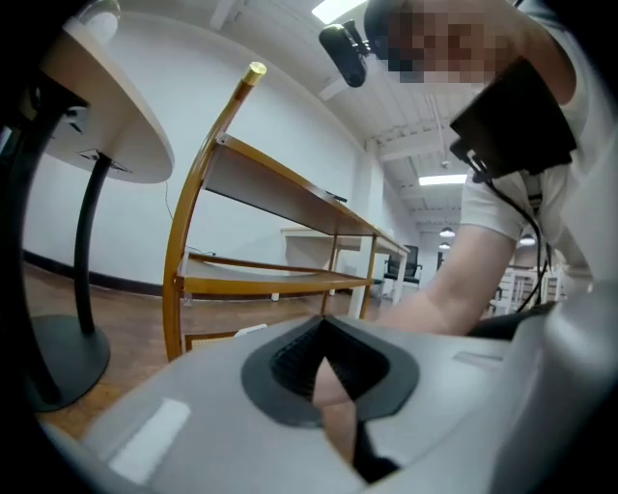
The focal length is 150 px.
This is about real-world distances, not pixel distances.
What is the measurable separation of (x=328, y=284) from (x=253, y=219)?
111.8 cm

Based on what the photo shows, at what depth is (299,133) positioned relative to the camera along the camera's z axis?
4.783 ft

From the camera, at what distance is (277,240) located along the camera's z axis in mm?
1435

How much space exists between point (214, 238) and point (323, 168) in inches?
59.33

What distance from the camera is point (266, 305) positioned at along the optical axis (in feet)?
4.025

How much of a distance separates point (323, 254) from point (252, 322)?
4.021 ft

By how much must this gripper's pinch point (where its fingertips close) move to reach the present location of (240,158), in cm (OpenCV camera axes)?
(-12.3, -19.0, 8.8)

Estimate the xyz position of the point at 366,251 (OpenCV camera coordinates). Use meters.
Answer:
(0.280, 0.035, 0.745)

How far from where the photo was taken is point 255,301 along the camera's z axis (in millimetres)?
1258

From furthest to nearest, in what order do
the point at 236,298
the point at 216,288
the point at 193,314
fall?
the point at 236,298, the point at 193,314, the point at 216,288

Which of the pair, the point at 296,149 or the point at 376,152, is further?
the point at 376,152

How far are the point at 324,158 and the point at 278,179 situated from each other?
1843 millimetres

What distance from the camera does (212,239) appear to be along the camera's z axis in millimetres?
1029

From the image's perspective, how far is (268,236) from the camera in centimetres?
136.7

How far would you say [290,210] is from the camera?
454 millimetres

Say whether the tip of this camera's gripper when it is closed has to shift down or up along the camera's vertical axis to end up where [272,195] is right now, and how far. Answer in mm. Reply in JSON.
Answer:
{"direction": "up", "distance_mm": 177}

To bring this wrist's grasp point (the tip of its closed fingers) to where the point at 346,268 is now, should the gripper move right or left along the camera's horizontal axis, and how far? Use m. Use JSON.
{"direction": "right", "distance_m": 0.496}

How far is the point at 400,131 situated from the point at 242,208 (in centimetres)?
301.4

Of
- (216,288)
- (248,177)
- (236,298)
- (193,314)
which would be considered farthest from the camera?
(236,298)

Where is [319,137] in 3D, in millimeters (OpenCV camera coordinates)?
(73, -1420, 1670)

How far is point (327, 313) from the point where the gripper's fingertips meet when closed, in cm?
133.0

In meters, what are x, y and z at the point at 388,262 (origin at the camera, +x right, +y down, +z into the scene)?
(1.194, 0.289, 2.163)

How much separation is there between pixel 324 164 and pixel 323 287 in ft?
6.130

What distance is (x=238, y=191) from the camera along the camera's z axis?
0.344m

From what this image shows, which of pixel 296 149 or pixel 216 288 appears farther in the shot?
pixel 296 149

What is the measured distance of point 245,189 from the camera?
329mm
